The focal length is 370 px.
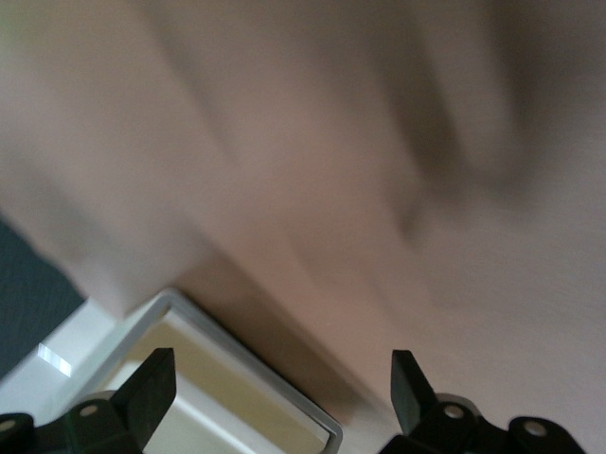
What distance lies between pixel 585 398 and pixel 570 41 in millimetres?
177

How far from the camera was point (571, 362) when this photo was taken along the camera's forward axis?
170 mm

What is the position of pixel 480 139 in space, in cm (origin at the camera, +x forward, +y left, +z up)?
(12.0, -5.7, 3.0)

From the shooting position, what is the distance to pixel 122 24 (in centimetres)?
16.5

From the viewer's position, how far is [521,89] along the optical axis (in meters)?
0.10

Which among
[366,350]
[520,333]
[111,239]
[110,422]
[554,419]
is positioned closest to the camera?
[110,422]

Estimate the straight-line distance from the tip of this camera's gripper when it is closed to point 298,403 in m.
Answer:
0.30

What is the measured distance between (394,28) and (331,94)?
0.109ft

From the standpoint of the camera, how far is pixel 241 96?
0.522 ft

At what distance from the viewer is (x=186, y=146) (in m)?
0.21

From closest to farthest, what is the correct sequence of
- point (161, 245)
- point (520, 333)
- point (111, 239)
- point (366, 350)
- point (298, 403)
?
point (520, 333)
point (366, 350)
point (161, 245)
point (111, 239)
point (298, 403)

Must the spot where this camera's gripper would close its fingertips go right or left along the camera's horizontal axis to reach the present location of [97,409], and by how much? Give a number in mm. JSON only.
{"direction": "left", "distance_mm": 49}

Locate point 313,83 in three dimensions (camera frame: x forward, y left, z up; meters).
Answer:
(0.137, -0.003, 0.055)

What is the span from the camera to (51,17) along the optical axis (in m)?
0.19

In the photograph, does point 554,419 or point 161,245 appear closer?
point 554,419

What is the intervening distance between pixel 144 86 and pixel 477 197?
16.8cm

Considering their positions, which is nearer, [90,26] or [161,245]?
[90,26]

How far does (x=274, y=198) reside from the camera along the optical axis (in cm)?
19.8

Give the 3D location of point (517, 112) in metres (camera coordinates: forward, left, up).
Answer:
(0.108, -0.063, 0.035)

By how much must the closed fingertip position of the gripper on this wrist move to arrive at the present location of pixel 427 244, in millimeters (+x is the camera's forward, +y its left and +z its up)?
(0, -65, 56)

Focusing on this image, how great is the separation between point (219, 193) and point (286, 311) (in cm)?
11.9

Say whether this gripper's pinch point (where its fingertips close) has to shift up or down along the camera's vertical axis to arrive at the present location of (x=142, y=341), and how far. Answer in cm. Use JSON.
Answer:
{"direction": "down", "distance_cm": 4.9}

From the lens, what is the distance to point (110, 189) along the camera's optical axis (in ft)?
0.99

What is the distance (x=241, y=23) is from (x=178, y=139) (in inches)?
3.51

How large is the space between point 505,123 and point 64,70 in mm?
236

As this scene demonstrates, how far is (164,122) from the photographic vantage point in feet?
0.66

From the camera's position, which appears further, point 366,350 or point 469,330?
point 366,350
